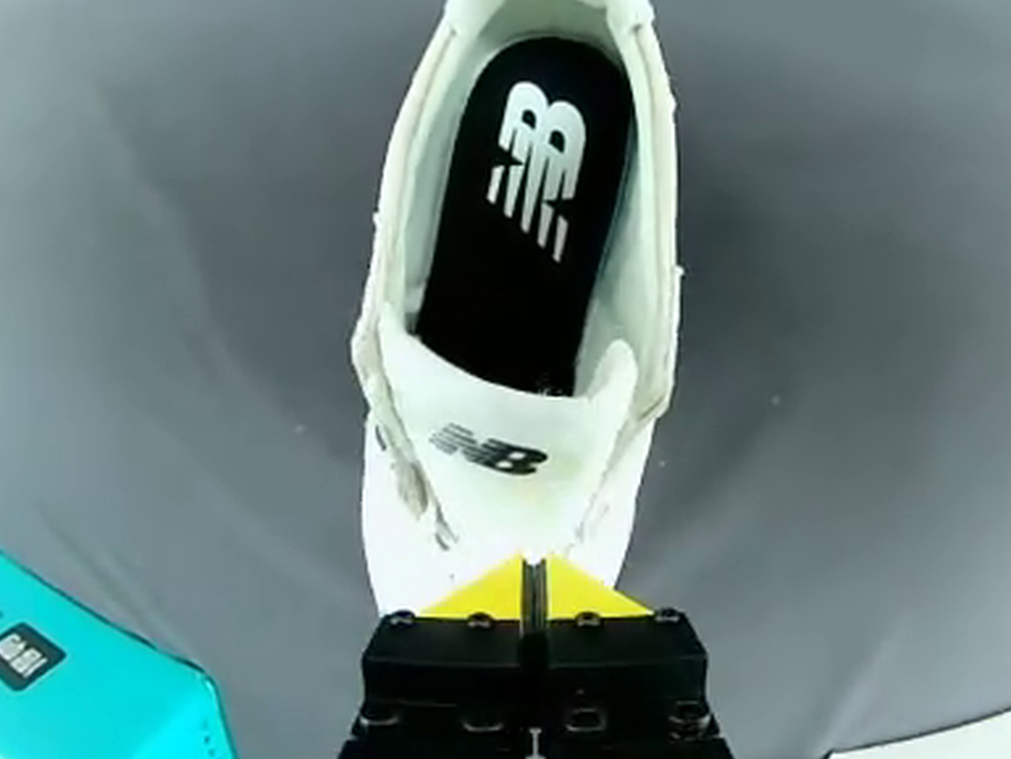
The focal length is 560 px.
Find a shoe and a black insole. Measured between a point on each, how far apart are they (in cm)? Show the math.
Shoe: pixel (521, 313), depth ~ 19.0 cm
Black insole: pixel (544, 137), depth ~ 18.1 cm
Gap in the image plane ~ 6.1 cm
Depth gap = 19.0 - 18.1 = 0.9 cm
Distance = sqrt(gap in the image plane**2 + depth gap**2) = sqrt(6.1**2 + 0.9**2) = 6.2 cm
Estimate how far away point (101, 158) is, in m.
0.234
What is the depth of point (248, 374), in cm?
23.9
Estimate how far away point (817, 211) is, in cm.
21.5
